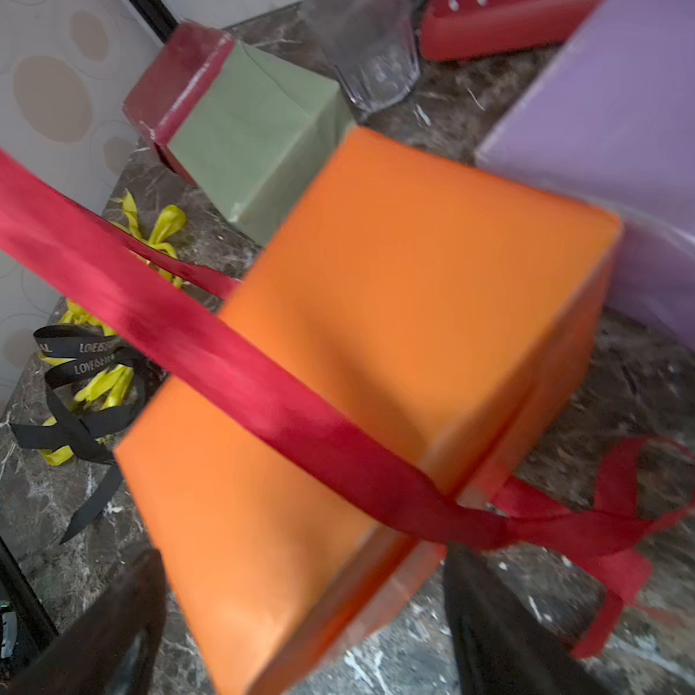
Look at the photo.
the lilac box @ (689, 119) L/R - right
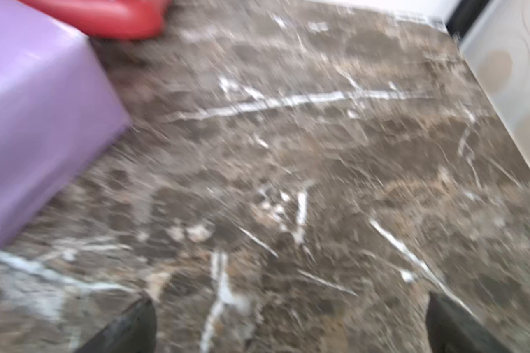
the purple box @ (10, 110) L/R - left
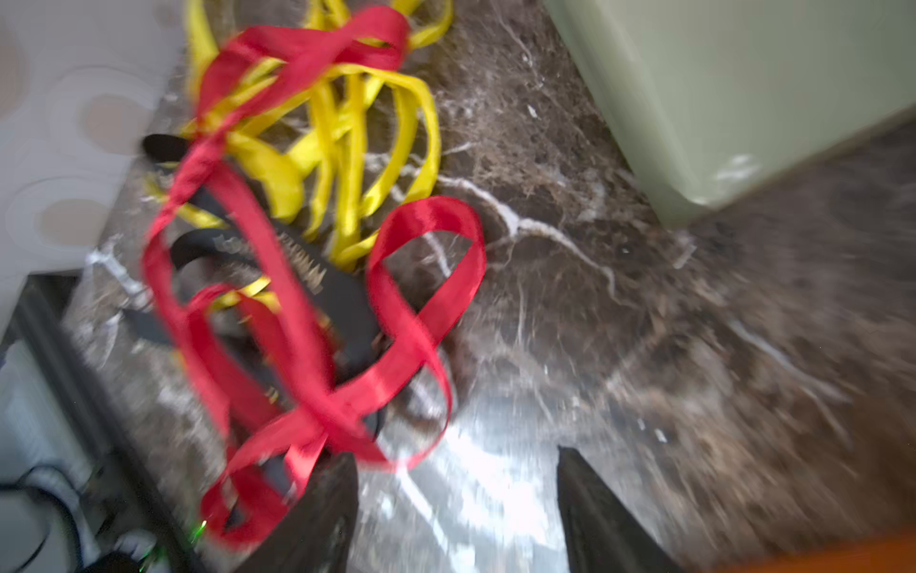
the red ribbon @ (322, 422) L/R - left
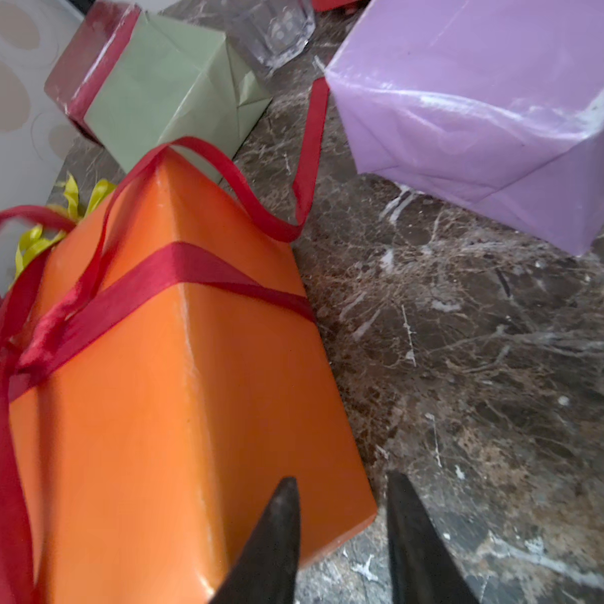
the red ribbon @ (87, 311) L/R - left
